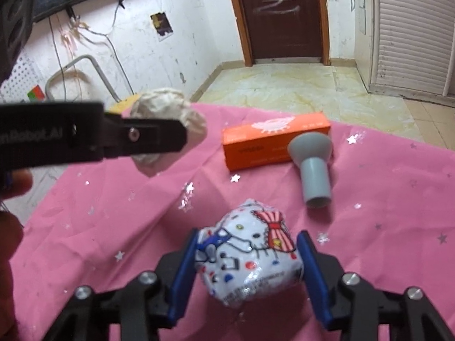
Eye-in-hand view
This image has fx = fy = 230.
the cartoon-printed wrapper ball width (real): 0.047 metres.
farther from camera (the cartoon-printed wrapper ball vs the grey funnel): The grey funnel.
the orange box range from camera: 0.178 metres.
